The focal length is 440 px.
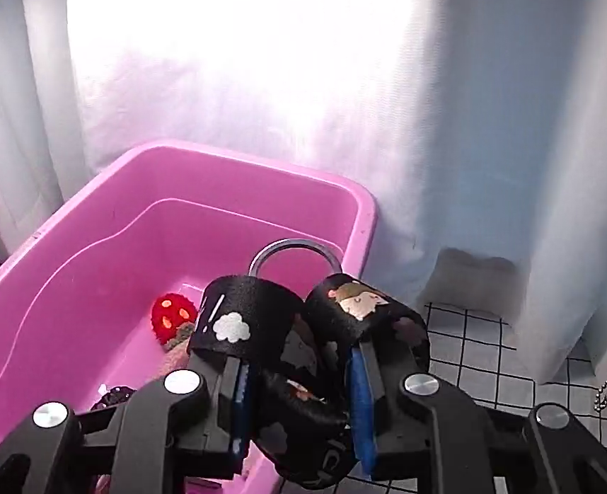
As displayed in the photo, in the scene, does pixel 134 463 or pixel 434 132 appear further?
pixel 434 132

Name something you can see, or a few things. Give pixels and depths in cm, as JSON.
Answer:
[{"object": "black printed strap keychain", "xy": [301, 347], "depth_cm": 10.3}, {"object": "pink bin", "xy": [75, 255], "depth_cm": 34.8}, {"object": "red charm", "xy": [170, 313], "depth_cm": 44.3}]

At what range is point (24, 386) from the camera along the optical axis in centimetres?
30.6

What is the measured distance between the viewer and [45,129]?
44.2 cm

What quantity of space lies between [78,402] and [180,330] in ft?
0.44

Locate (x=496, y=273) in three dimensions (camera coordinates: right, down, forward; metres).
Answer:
(0.223, 0.035, 0.468)

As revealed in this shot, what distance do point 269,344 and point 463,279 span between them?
437 millimetres

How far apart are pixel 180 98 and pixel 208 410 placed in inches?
14.34

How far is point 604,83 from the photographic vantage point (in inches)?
9.36

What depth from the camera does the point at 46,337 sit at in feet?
1.08

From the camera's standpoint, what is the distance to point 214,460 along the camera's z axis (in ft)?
0.23

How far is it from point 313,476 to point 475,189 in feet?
1.20

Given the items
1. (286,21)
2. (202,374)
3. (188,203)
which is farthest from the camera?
(188,203)

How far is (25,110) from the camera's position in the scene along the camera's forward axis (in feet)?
1.49

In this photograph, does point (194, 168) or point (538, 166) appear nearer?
point (538, 166)

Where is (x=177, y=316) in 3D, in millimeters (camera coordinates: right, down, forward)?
(-131, 75, 440)

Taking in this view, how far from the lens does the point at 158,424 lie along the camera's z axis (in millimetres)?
70

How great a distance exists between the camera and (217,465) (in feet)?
0.23
